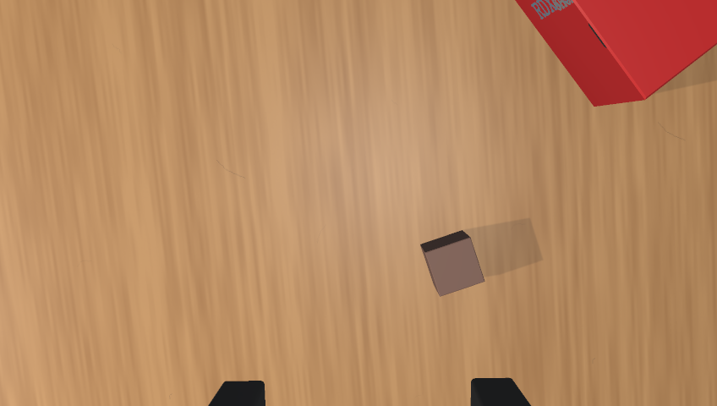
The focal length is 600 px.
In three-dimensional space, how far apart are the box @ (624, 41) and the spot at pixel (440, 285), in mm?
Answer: 135 mm.
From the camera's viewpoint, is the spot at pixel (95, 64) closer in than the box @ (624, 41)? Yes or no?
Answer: No.
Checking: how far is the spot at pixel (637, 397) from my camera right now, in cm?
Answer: 32 cm.
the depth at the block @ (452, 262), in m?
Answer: 0.29 m.
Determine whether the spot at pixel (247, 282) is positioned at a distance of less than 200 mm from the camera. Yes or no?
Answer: No.
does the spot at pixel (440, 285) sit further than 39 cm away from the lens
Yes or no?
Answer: No.
